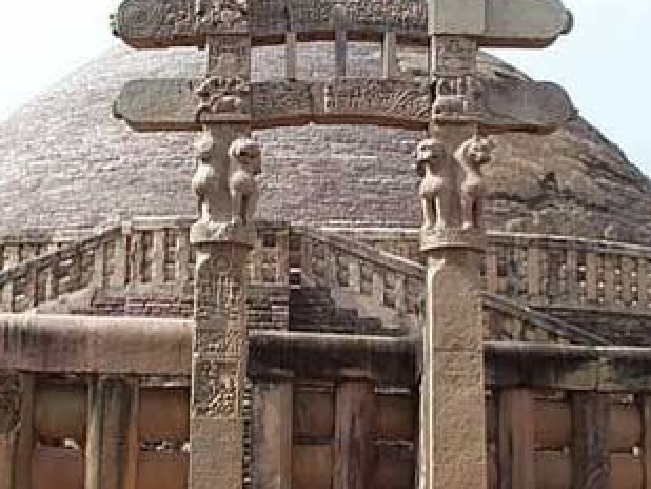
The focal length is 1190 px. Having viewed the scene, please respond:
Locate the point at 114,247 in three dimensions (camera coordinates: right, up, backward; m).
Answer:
(-2.81, -0.04, -15.81)

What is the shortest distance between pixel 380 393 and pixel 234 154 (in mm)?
2386

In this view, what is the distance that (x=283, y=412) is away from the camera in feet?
28.3

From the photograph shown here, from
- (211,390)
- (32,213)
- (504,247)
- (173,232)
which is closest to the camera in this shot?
(211,390)

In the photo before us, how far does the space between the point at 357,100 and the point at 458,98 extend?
2.35ft

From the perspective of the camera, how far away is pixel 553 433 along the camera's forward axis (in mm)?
9444

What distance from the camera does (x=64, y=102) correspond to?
1113 inches

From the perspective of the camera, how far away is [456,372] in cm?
802

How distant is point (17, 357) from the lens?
324 inches

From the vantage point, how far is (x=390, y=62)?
28.6 ft

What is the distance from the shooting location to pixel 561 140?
27170 mm

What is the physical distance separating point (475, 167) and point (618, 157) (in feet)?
69.6

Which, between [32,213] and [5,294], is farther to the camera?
[32,213]

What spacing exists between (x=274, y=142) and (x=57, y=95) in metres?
7.01

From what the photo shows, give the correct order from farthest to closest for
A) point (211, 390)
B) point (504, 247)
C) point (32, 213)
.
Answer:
point (32, 213) → point (504, 247) → point (211, 390)

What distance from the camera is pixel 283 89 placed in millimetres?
8587

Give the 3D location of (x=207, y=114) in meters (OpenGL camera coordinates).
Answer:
(-0.82, 0.90, -8.32)

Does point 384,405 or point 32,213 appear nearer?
point 384,405

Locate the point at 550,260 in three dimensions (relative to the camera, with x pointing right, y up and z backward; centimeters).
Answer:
(375, -27, -2007)

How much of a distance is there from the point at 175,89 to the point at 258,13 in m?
0.82

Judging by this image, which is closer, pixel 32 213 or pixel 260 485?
pixel 260 485

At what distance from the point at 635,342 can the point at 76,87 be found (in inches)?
609

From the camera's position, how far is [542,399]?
954 cm
